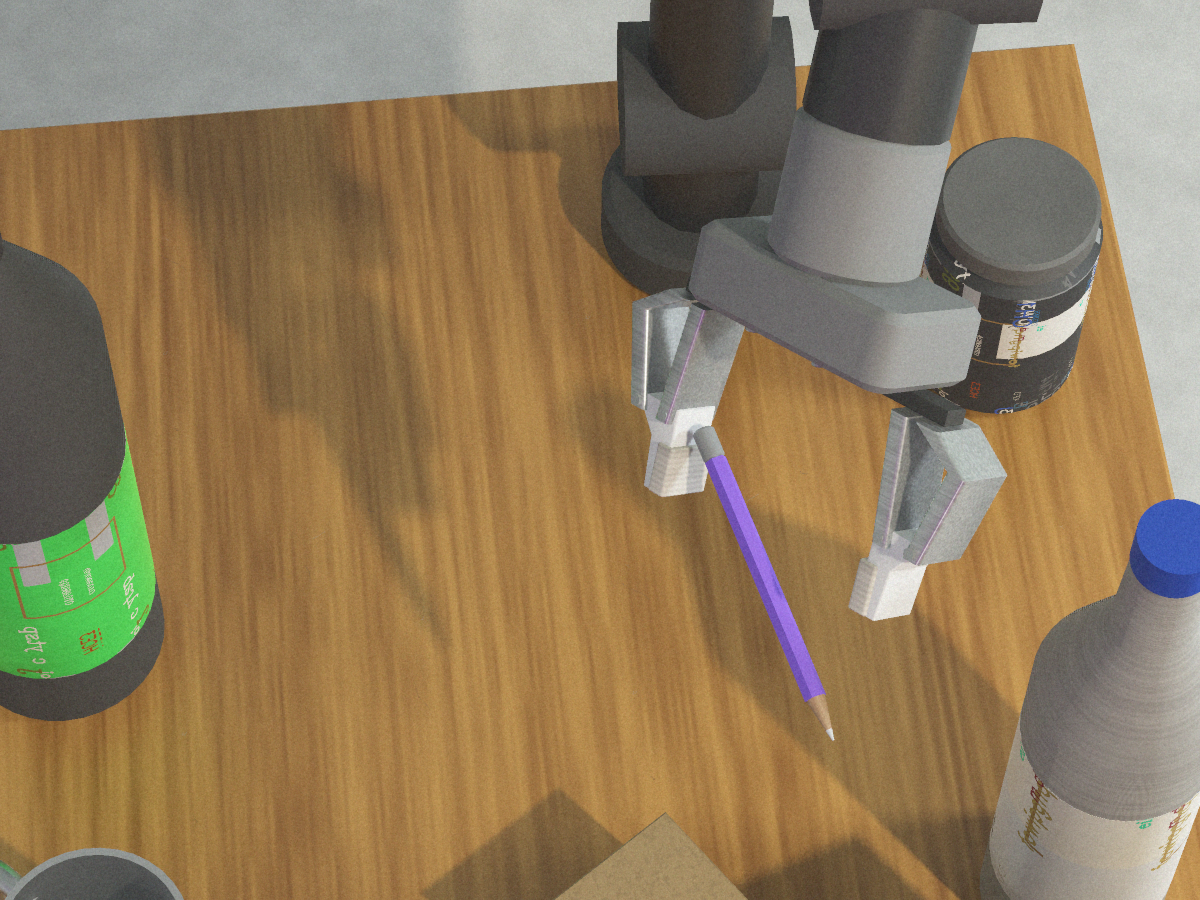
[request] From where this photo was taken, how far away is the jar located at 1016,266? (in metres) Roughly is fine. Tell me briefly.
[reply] 1.5 meters, roughly.
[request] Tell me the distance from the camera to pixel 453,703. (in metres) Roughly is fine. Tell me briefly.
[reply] Around 1.5 meters.
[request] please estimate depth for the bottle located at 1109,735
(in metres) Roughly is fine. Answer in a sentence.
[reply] The camera is 1.3 meters from the bottle located at 1109,735.
